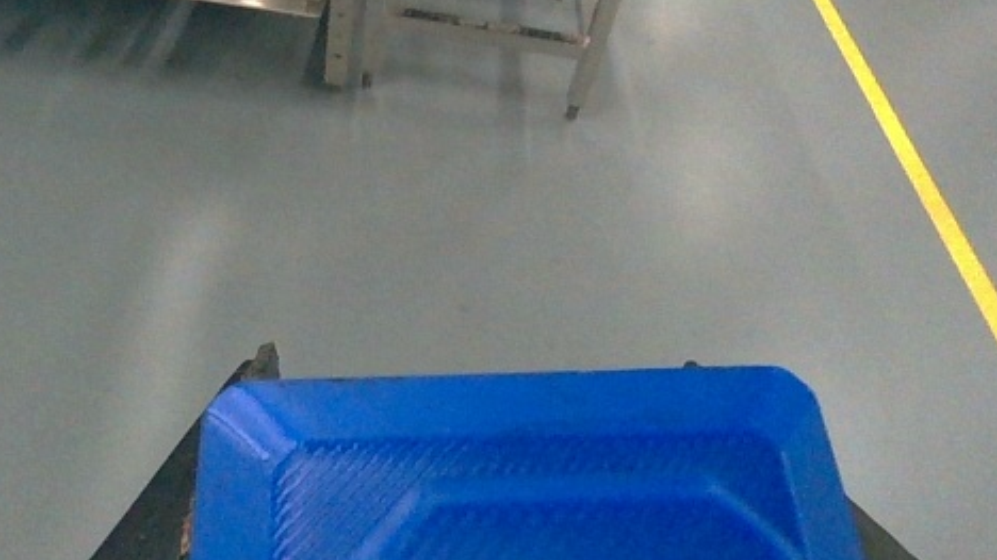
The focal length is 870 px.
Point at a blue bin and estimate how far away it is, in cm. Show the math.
Location: (599, 533)
Opposite edges: (194, 533), (855, 533)
Apparent span = 855 − 194 = 661 px
True span ≈ 4.9 cm
Depth = focal length × true span / apparent span = 870 × 4.9 / 661 = 6.4 cm
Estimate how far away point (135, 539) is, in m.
0.069
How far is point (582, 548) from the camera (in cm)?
6.0
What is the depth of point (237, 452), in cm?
6.5
